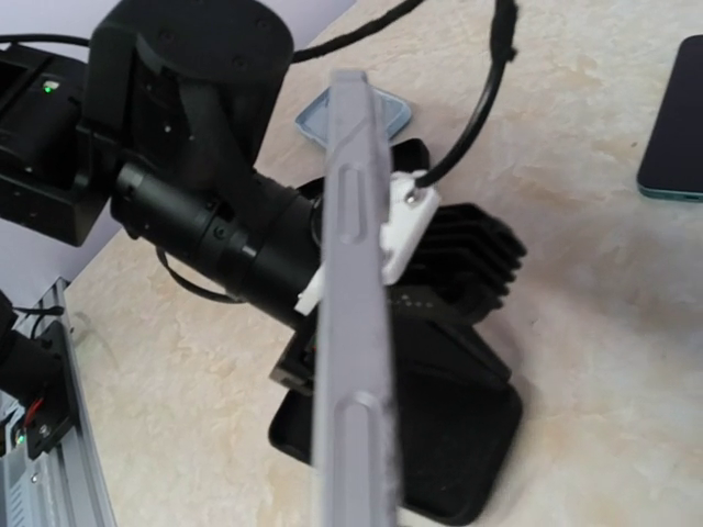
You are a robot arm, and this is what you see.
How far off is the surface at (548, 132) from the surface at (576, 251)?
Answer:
Approximately 11.3 centimetres.
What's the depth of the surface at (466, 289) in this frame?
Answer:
Roughly 16.3 centimetres from the viewpoint.
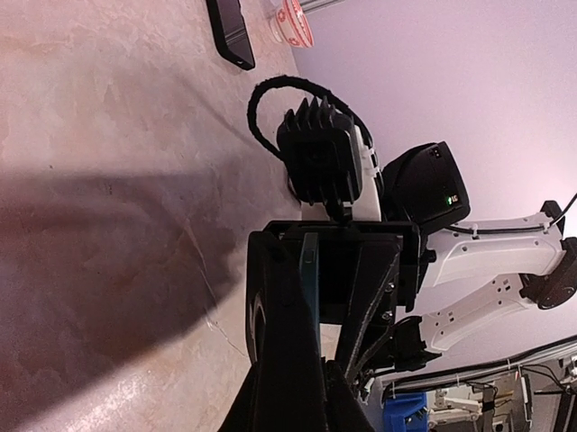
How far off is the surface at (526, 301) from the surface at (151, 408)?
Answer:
Approximately 52.1 centimetres.
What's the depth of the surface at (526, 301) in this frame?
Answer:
Roughly 39.6 centimetres from the viewpoint.
